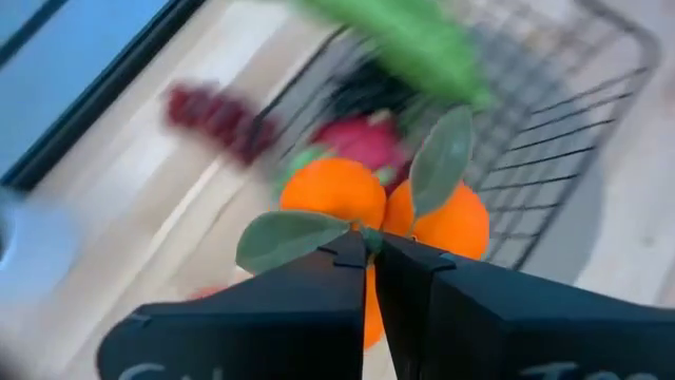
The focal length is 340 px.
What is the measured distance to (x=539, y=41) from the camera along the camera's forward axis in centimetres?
41.4

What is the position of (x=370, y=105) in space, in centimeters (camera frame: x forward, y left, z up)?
(29.9, -2.7, 7.7)

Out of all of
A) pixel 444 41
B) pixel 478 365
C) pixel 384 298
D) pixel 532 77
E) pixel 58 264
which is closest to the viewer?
pixel 478 365

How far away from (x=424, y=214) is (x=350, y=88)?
0.649 feet

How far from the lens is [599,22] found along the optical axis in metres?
0.417

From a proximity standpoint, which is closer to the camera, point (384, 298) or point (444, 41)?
point (384, 298)

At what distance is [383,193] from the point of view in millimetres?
140

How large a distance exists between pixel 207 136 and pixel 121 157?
0.117 m

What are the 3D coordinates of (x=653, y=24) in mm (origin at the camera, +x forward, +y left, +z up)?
(415, -383, 206)

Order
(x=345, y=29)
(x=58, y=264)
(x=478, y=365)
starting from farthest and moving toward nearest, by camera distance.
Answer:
(x=58, y=264), (x=345, y=29), (x=478, y=365)

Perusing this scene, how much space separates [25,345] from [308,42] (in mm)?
451

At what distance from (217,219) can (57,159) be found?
202mm

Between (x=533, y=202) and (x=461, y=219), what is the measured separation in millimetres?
297

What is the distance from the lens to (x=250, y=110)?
36.2cm

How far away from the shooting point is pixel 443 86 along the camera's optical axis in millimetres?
311

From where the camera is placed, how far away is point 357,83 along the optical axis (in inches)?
11.62

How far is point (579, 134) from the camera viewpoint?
15.28 inches

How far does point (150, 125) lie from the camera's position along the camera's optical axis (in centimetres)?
40.1

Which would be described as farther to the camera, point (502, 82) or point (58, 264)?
point (502, 82)

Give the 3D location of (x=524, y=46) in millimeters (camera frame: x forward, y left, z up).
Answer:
(414, -226, 178)

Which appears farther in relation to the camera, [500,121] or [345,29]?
[500,121]

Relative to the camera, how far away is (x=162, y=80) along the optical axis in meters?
0.413

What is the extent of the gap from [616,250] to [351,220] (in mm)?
378
